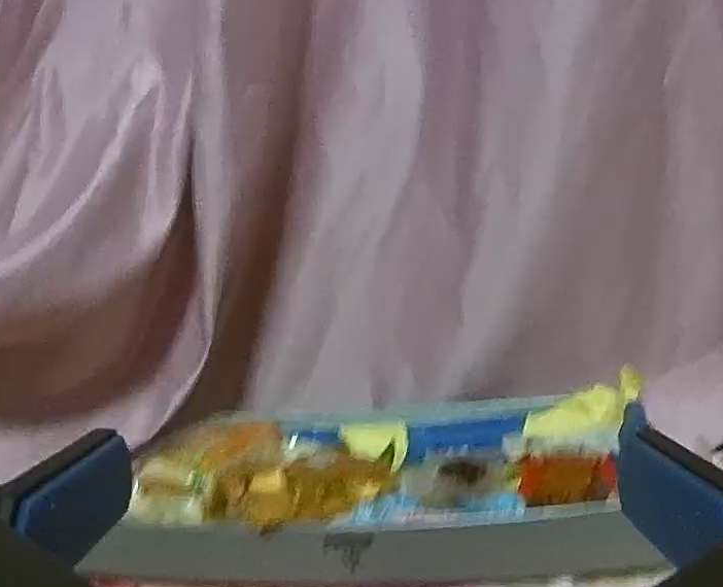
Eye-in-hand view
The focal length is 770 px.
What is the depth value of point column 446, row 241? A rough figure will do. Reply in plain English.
The z-distance from the camera to point column 446, row 241 is 62 centimeters.
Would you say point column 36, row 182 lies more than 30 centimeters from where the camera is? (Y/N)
Y
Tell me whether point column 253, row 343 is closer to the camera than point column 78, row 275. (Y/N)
N
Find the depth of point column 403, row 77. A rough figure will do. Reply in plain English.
The depth of point column 403, row 77 is 63 centimeters.
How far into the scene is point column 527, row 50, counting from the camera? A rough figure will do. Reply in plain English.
The distance between the camera and point column 527, row 50 comes out to 57 centimeters.
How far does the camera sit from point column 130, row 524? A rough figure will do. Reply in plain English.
Along the camera's viewing axis, point column 130, row 524 is 39 centimeters out.
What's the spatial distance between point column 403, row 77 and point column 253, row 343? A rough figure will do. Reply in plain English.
The real-world distance between point column 403, row 77 and point column 253, row 343 is approximately 26 centimeters.
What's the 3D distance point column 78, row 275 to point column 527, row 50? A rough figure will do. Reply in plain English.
The vector from point column 78, row 275 to point column 527, row 50 has a length of 38 centimeters.
